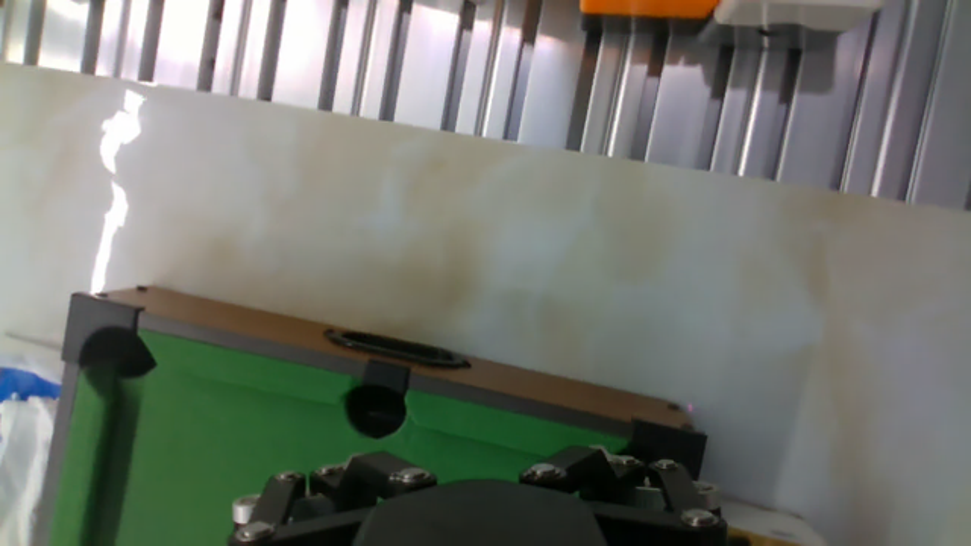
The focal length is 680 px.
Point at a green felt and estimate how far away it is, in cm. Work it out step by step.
Pixel: (184, 437)
Endpoints: (69, 438), (618, 438)
Span in pixels = 618 - 69 = 549 px
True span: about 30.2 cm
Depth = focal length * true span / span in pixels = 680 * 30.2 / 549 = 37.4 cm
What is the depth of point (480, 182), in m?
0.430
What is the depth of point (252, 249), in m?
0.442
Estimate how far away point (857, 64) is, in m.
0.413
